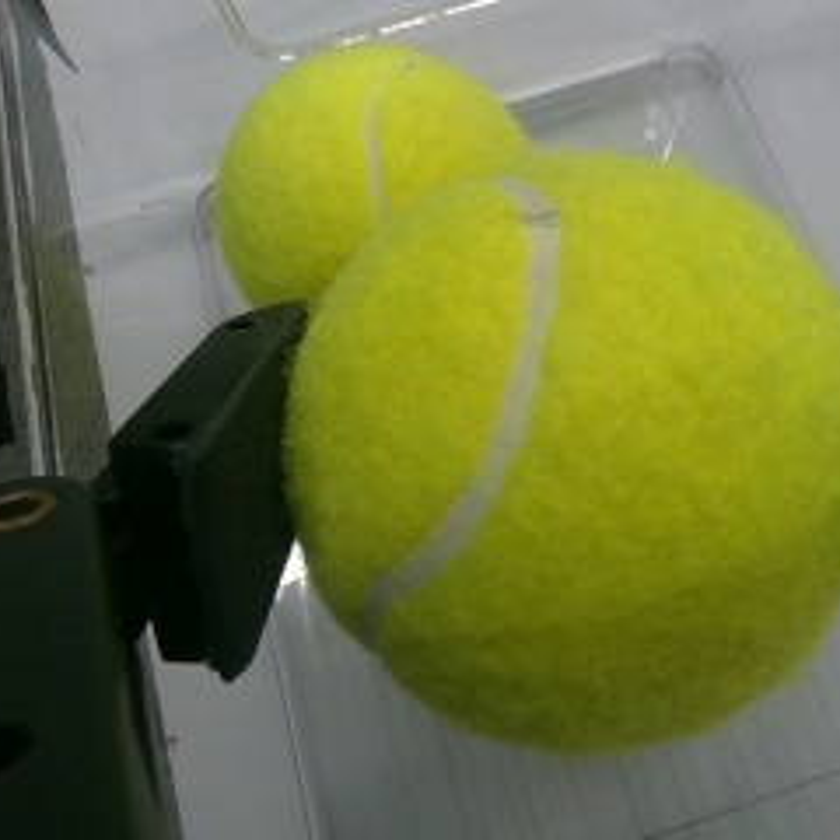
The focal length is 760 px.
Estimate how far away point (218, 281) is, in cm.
20.3
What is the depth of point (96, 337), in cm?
20.0
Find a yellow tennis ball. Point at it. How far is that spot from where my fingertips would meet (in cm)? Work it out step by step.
Where the fingertips would meet: pixel (551, 387), depth ≈ 10.8 cm
Yellow tennis ball: pixel (372, 127), depth ≈ 12.2 cm
Forward = object depth - fingertip depth = 12.2 - 10.8 = 1.4 cm
Right of the fingertips ≈ -2.8 cm
Down from the fingertips ≈ -4.2 cm
Straight-line distance = √(forward² + right² + down²) = √(1.4² + (-2.8)² + (-4.2)²) = 5.2 cm
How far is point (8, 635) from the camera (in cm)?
5.8
